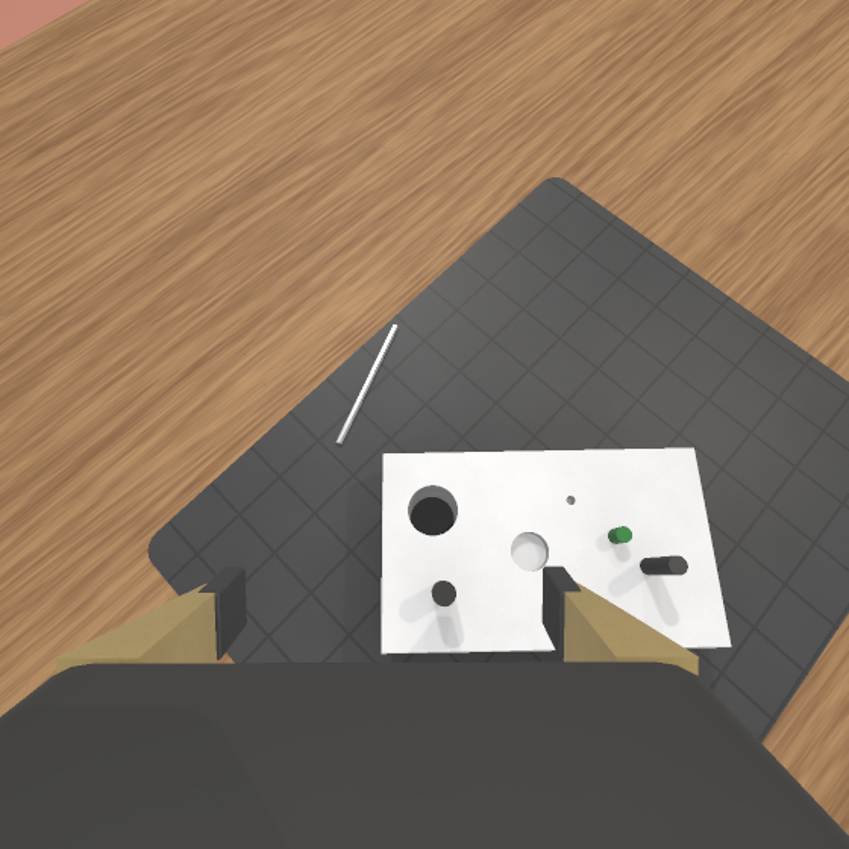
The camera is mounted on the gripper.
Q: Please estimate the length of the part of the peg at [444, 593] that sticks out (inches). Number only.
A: 1
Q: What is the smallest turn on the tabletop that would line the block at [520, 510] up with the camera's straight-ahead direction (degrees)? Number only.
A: 90
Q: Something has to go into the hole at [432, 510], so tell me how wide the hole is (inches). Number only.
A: 1
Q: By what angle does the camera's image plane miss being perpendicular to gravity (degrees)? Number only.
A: 17
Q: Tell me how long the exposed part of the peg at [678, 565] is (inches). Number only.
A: 1
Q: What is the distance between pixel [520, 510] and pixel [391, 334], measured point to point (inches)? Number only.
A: 5
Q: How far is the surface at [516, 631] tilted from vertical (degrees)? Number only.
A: 90
